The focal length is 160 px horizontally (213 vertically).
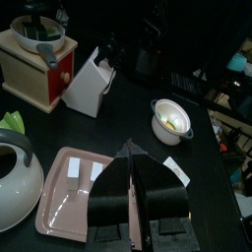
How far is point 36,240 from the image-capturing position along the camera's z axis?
0.288 metres

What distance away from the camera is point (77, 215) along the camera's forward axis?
33.0 centimetres

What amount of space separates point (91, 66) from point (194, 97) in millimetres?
564

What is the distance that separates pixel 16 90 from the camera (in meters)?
0.474

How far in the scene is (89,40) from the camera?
2.620 feet

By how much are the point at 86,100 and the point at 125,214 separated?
0.441 meters

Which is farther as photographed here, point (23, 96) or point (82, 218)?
point (23, 96)

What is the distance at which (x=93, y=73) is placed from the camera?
0.439 meters

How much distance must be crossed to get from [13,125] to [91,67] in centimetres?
22.4

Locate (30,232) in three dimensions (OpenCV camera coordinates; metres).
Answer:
(-0.184, 0.152, 0.292)

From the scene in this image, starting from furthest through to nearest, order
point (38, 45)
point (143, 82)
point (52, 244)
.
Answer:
point (143, 82), point (38, 45), point (52, 244)

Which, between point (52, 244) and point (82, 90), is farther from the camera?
point (82, 90)

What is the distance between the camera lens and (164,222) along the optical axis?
0.236 feet

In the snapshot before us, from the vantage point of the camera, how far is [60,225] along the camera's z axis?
31.0cm

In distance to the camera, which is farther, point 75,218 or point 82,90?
point 82,90

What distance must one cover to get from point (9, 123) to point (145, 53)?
1.754 ft

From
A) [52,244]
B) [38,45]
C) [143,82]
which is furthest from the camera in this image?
[143,82]

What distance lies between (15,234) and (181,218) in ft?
1.103

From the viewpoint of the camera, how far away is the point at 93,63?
1.405 feet

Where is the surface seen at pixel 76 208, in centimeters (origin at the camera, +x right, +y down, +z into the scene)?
(-11.0, 13.4, 33.7)

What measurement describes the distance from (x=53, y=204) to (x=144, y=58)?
1.823 feet

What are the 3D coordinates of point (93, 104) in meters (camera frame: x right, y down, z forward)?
(-0.105, -0.053, 0.486)

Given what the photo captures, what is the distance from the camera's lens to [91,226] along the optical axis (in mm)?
71
